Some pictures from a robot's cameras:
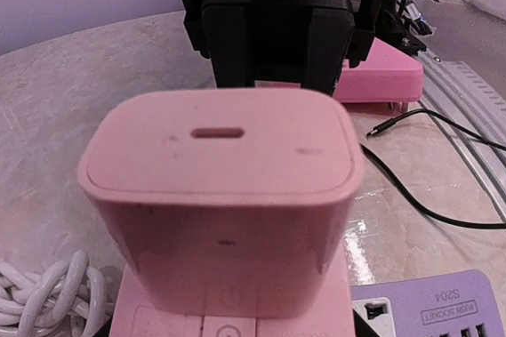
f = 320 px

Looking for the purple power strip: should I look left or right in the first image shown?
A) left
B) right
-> B
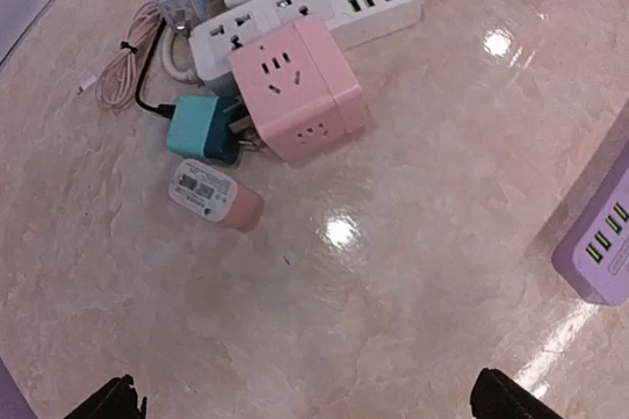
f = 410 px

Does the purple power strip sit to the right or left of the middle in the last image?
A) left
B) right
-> B
